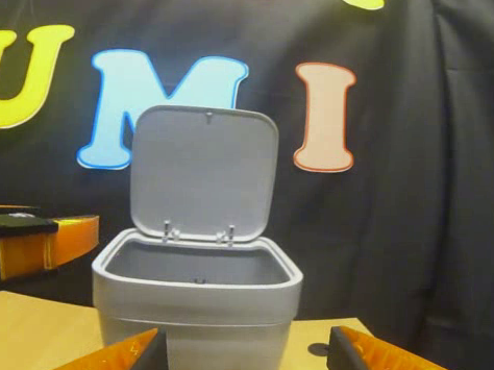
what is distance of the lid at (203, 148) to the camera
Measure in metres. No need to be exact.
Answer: 0.43 m
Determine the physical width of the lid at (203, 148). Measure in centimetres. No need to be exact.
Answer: 20 cm
